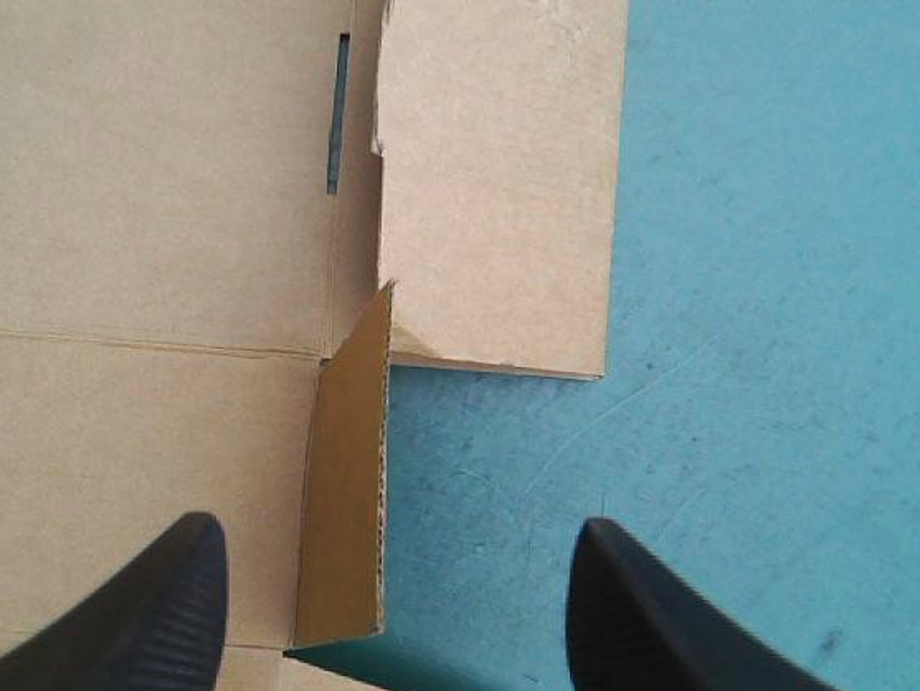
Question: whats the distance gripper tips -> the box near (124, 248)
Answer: Around 20.7 cm.

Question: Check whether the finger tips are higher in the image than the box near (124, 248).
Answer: No.

